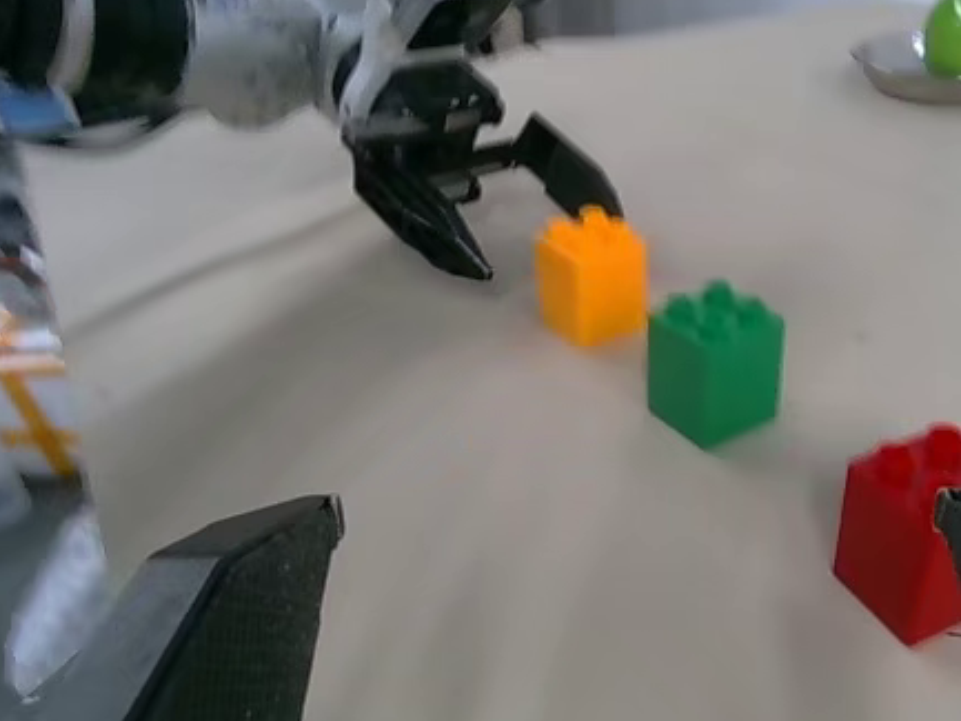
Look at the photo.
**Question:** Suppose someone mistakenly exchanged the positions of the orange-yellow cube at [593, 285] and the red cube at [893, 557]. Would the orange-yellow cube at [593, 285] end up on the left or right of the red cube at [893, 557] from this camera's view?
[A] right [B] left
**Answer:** A

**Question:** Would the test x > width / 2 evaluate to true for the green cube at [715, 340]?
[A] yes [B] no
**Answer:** A

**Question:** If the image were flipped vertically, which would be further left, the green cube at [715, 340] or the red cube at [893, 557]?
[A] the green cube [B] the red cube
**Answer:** A

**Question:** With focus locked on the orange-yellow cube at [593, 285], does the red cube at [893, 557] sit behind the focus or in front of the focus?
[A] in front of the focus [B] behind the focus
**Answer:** A

